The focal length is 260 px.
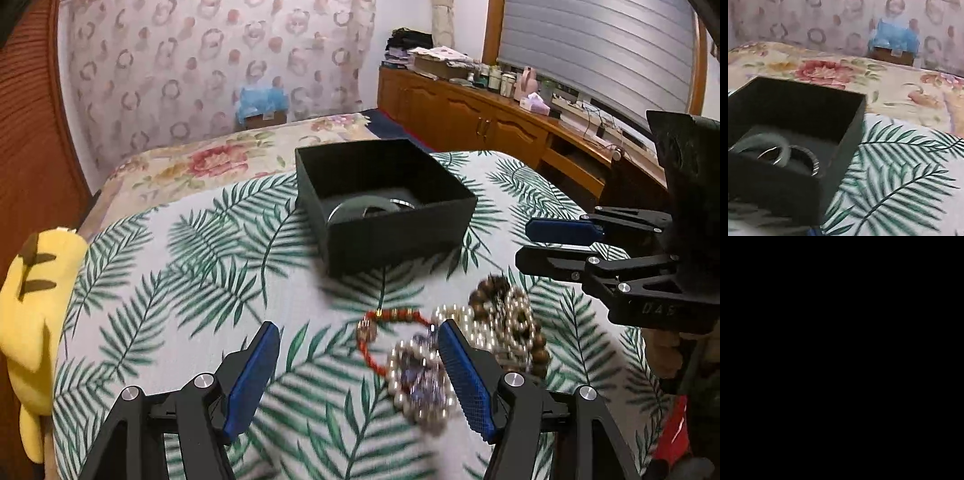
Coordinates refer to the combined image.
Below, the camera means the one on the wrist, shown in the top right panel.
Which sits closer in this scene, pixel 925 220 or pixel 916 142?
pixel 925 220

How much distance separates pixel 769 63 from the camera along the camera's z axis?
4.081 ft

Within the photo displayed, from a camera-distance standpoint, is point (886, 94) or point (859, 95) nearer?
point (859, 95)

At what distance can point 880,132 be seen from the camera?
30.9 cm

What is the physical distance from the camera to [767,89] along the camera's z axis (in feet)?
0.938

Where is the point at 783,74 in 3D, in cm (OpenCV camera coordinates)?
(-27.8, -20.1, 117.3)

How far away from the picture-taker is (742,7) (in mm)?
2047

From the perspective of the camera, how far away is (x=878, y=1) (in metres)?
1.916

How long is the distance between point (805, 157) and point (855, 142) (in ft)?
0.161

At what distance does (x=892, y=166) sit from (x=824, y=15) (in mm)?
1971

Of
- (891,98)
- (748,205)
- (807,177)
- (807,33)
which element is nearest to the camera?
(807,177)

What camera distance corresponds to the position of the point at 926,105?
1.037 metres

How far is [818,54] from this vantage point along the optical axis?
1.403 meters

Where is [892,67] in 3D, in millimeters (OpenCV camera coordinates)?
(249, -263, 1343)

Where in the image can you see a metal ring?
[799,154]

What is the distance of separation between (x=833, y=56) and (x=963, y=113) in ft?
2.359

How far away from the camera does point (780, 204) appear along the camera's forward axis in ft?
0.609

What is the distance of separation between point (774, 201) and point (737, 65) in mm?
1112

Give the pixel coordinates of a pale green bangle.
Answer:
(760, 143)
